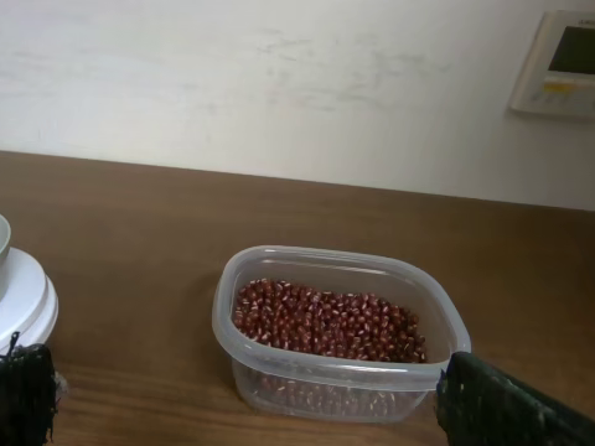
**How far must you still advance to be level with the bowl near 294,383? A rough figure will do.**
0.11 m.

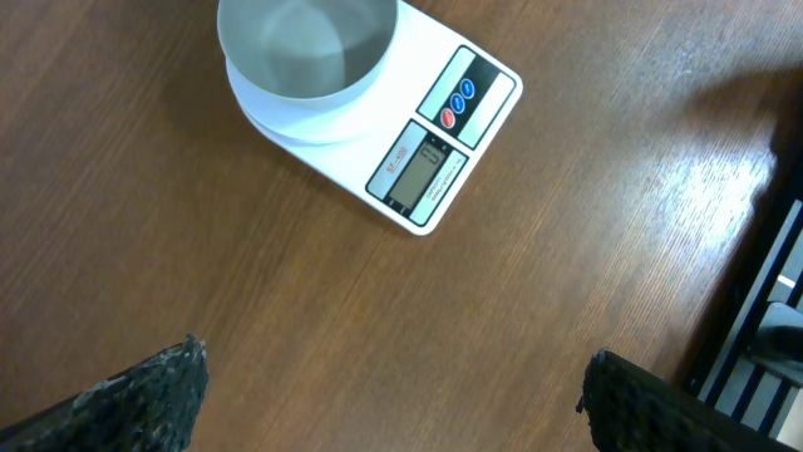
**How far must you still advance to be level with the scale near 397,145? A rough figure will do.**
0.24 m.

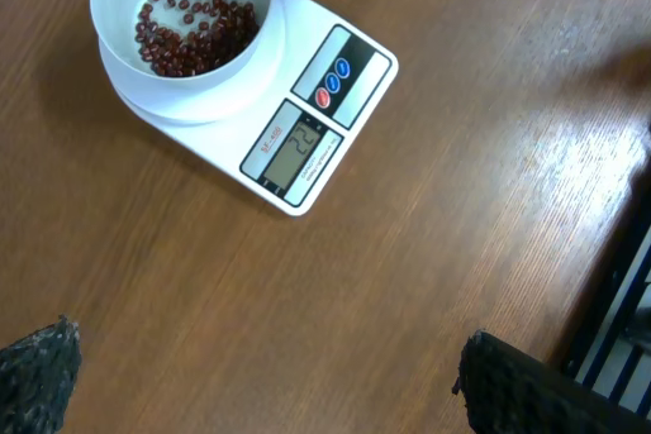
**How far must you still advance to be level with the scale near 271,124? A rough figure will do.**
0.24 m.

